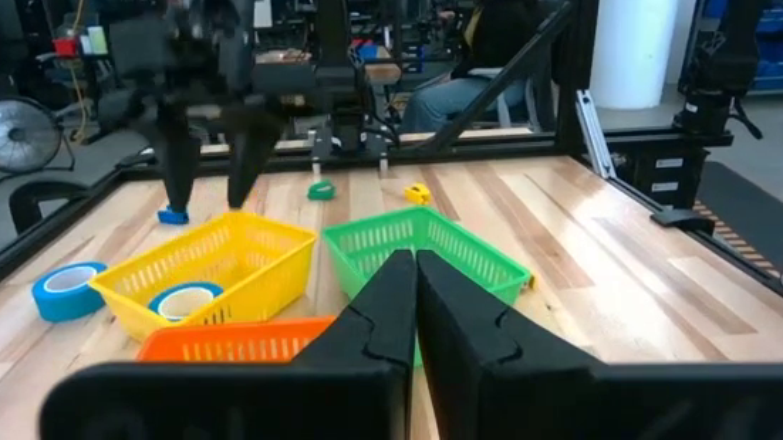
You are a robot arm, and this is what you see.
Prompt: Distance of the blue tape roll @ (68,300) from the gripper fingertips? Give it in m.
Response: 0.401 m in a straight line.

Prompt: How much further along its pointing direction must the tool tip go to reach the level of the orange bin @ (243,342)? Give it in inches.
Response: That'd be 5.6 in.

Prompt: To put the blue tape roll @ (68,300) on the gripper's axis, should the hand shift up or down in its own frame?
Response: Move the gripper down.

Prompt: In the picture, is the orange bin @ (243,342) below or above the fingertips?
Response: In the picture, the orange bin @ (243,342) is below the fingertips.

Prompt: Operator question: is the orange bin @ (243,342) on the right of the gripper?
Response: no

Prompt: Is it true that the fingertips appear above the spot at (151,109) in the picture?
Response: No.

